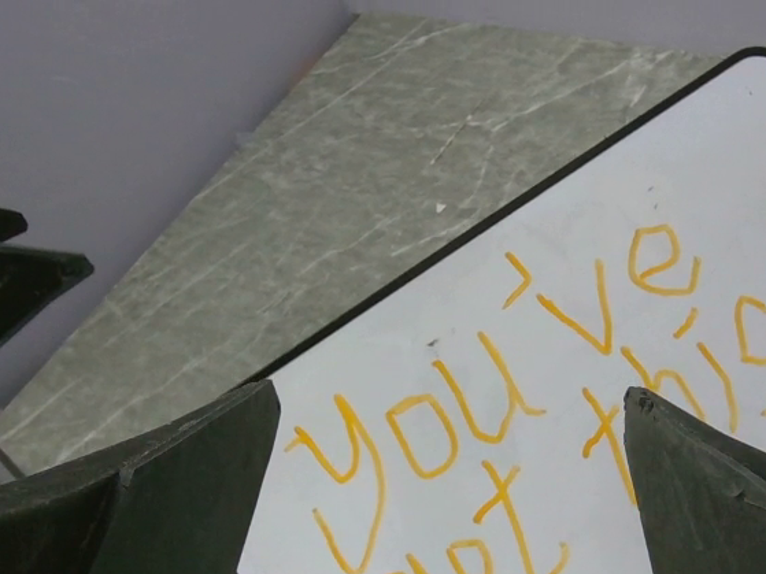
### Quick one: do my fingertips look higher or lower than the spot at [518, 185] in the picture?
lower

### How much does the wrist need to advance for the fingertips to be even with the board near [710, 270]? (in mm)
154

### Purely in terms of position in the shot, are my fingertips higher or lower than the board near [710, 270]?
lower

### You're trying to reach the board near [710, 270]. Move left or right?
right

